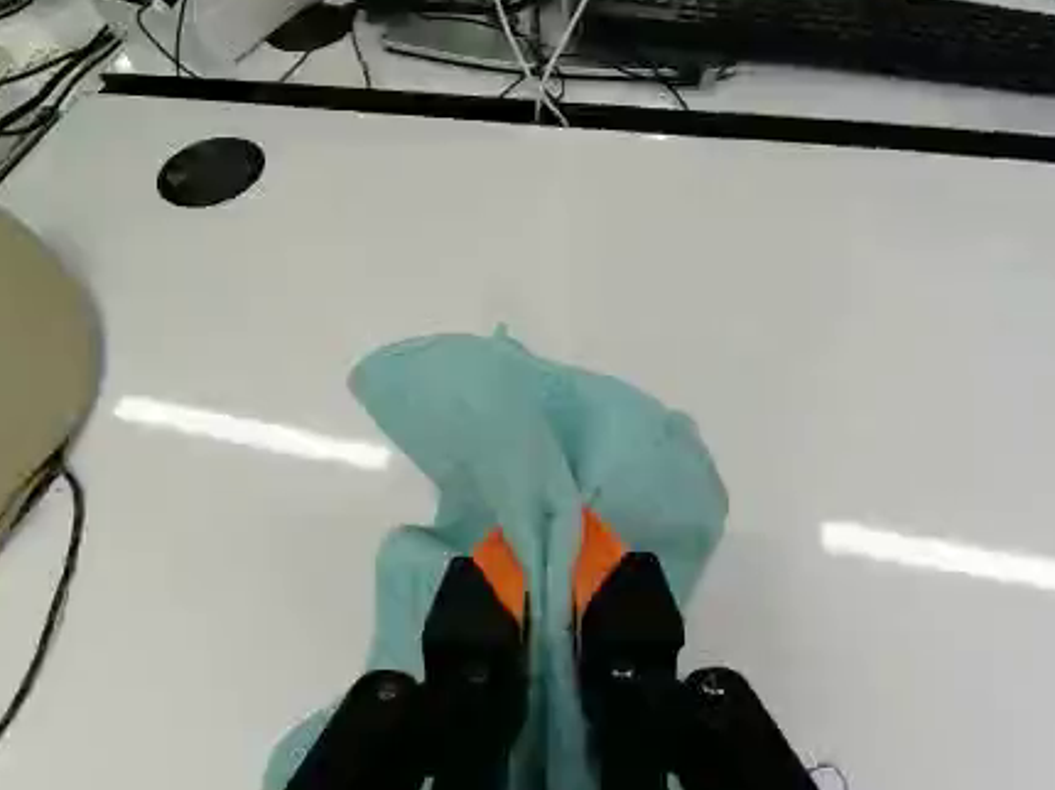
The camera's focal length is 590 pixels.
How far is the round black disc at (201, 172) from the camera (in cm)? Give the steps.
True size ≈ 8.9 cm
Edge pixels: (160, 172), (261, 172)
Size in the image = 261 − 160 = 101 px
Distance = focal length × true size ÷ size in the image = 590 × 8.9 ÷ 101 = 52.0 cm
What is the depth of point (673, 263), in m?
0.419
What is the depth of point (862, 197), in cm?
44.3
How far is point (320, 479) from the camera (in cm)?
34.9
